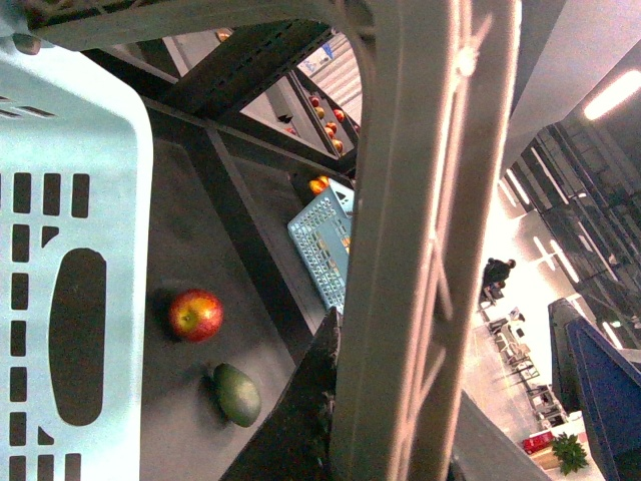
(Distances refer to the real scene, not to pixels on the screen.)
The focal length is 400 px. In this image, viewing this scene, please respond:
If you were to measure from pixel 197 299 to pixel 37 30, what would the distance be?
0.482m

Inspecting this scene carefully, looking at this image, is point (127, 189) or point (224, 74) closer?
point (127, 189)

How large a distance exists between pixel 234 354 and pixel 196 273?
149 mm

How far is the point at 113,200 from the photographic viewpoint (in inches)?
8.72

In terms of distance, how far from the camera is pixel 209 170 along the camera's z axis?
813mm

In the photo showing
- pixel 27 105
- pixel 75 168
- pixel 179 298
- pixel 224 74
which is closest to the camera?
pixel 27 105

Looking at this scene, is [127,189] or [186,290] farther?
[186,290]

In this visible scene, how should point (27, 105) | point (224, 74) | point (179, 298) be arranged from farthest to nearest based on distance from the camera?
point (224, 74), point (179, 298), point (27, 105)

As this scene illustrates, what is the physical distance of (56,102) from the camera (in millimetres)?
169

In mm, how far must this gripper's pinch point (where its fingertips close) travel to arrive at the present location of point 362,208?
53

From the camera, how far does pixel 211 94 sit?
80.8 centimetres

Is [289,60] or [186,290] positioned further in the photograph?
[289,60]

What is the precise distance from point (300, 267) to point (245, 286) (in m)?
0.268

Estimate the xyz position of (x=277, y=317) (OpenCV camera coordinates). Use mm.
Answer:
(-83, 140, 784)

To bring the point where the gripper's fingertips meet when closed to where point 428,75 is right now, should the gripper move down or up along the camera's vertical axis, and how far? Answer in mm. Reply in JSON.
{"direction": "up", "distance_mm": 43}

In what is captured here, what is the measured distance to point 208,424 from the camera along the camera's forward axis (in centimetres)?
53.7

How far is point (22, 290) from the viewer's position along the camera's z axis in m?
0.224

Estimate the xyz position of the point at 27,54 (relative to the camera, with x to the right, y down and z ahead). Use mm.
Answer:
(-96, -63, 130)

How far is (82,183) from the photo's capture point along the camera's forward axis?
0.218 m

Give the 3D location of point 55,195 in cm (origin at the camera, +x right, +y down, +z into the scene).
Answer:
(-14.6, -2.8, 21.9)

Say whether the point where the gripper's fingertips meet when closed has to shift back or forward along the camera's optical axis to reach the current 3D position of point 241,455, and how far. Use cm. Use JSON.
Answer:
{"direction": "back", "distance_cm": 4.3}

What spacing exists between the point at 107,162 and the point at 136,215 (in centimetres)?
3.2

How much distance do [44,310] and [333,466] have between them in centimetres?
22.7

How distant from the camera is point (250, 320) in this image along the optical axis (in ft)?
2.393

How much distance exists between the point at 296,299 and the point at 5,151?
598mm

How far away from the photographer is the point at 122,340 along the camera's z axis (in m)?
0.230

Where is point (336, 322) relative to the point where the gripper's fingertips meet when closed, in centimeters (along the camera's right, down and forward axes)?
(-0.5, -0.4, -1.1)
